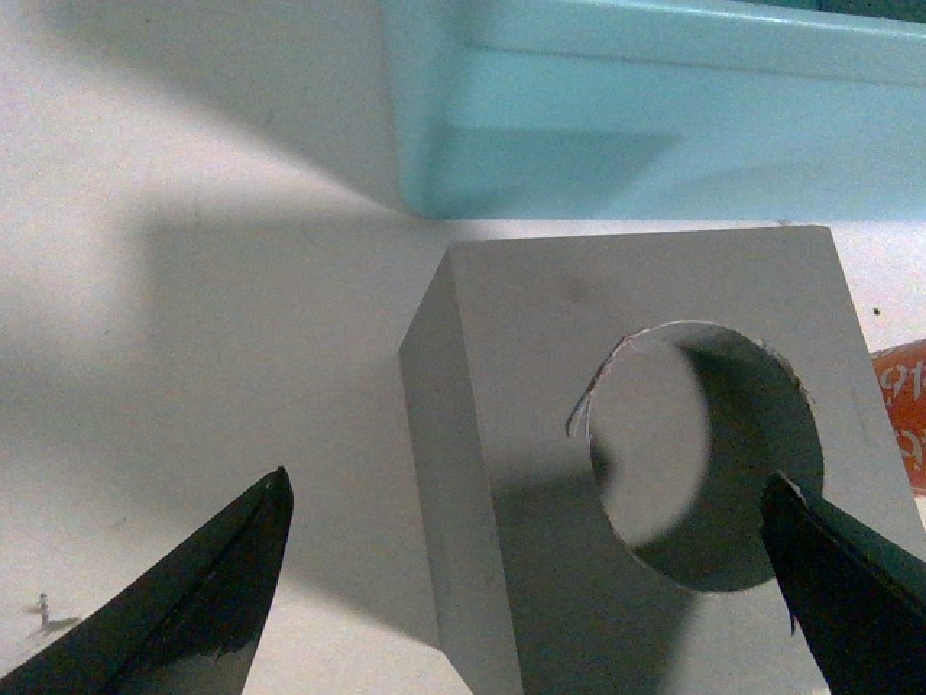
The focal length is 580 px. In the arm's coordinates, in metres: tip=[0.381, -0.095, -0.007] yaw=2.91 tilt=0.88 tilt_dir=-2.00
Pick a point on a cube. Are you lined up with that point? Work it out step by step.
Cube: at (536, 349)
Where the gripper would land, going straight down: (513, 477)
Offset right in the picture ≈ 0.002 m
Offset up in the picture ≈ 0.022 m
Picture right, in the arm's axes = (cos(yaw), sin(yaw)) = (cos(2.91), sin(2.91)) = (-0.973, 0.230)
Picture up, in the arm's axes = (-sin(yaw), cos(yaw)) = (-0.230, -0.973)
Move = offset right · picture right + offset up · picture up = 0.002 · (-0.973, 0.230) + 0.022 · (-0.230, -0.973) = (-0.007, -0.021) m
Target = tip + move = (0.381, -0.095) + (-0.007, -0.021) = (0.374, -0.116) m
Length of the move = √((-0.007)² + (-0.021)²) = 0.022 m
Lined up (within 0.02 m)? 0.022 ≥ 0.02, so no
